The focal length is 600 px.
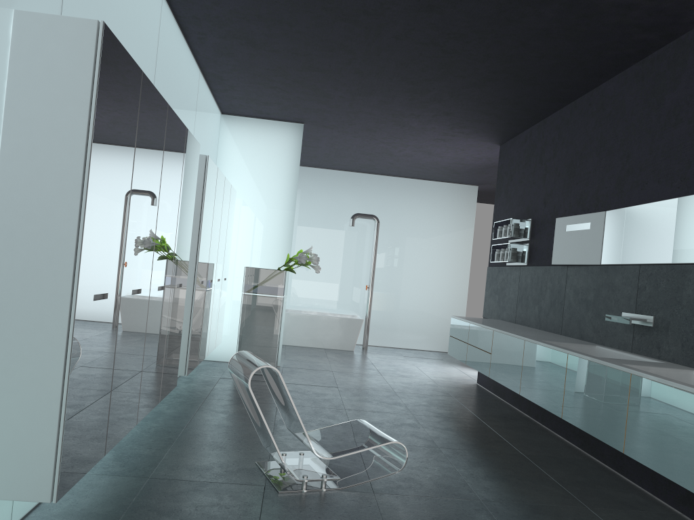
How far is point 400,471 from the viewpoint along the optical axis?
174 inches

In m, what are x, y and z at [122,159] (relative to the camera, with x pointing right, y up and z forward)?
(-1.20, 0.61, 3.21)

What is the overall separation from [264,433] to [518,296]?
4844mm

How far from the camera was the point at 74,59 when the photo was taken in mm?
2731

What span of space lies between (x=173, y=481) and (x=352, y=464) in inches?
52.6

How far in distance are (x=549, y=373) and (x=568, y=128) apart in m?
3.28

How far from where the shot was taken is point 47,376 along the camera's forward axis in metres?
2.73

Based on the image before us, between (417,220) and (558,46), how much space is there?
7.89 m

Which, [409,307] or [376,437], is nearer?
[376,437]

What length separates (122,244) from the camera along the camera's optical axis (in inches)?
132

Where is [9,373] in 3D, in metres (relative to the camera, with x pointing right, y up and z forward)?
(-1.53, -0.45, 2.72)

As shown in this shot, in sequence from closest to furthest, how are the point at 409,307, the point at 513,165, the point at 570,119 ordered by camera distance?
1. the point at 570,119
2. the point at 513,165
3. the point at 409,307

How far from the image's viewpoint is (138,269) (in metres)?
3.76

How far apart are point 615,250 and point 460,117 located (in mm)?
3252

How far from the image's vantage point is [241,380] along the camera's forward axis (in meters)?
4.14

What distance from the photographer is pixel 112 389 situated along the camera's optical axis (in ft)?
11.3

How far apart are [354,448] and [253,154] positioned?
5.96 meters

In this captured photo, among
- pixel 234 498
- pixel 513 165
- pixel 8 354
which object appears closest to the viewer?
pixel 8 354

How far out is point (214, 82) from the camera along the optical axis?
25.1 ft

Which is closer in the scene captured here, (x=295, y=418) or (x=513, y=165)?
(x=295, y=418)

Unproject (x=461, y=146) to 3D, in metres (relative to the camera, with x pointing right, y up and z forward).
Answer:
(1.88, 2.07, 9.82)

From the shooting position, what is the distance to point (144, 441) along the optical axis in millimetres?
4914

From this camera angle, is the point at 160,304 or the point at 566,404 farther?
the point at 566,404
